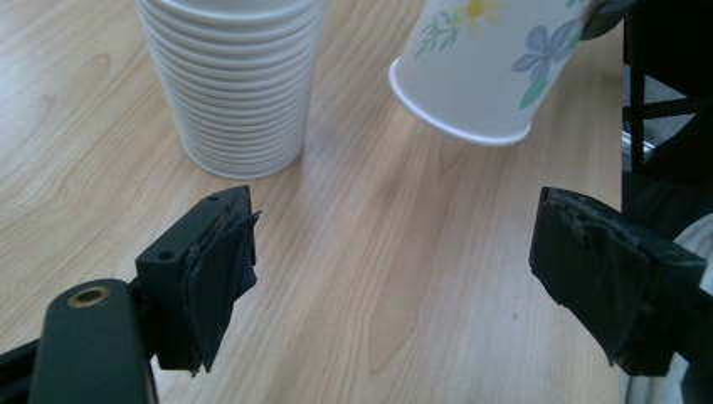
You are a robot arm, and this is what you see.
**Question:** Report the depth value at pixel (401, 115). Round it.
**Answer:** Around 25 cm.

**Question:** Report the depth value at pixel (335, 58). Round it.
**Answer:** Around 26 cm.

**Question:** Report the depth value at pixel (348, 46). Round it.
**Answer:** Around 27 cm.

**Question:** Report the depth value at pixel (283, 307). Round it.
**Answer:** Around 18 cm.

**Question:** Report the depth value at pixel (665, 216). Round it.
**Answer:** Around 27 cm.

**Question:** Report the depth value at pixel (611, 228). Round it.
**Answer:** Around 6 cm.

